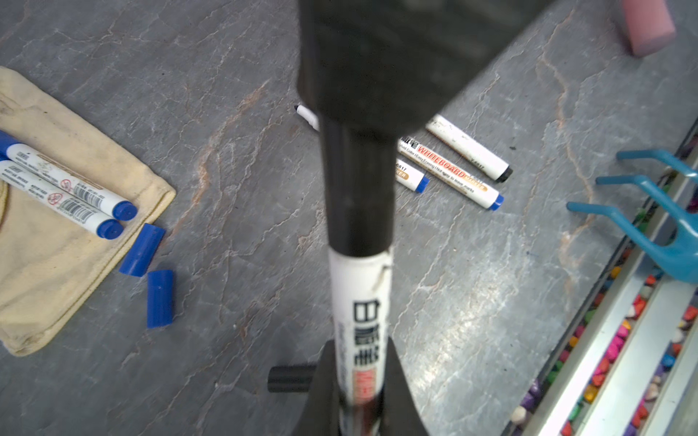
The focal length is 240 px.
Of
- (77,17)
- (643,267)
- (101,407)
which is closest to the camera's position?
(101,407)

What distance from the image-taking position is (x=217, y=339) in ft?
0.543

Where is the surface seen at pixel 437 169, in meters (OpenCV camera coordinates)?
(0.065, -0.033, 0.190)

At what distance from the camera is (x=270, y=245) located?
0.183 m

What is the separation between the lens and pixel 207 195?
19.4cm

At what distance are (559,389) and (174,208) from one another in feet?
0.979

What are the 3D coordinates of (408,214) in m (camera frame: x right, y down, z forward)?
(0.042, 0.000, 0.190)

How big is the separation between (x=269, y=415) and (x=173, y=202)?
0.521 feet

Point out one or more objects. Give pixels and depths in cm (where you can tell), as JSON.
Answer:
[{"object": "tabletop", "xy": [227, 113], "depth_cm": 21.4}, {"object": "black cap", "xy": [359, 189]}, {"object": "glove", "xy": [56, 283]}]

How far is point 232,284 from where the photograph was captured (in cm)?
17.5

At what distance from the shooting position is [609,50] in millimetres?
236

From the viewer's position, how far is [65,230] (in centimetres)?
18.0

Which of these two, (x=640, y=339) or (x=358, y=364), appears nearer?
(x=358, y=364)

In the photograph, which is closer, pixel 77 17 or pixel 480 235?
pixel 480 235

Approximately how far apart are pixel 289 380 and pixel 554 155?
25.6 centimetres

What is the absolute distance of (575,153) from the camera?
205 millimetres

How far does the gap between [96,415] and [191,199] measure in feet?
0.455

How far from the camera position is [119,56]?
0.230 meters
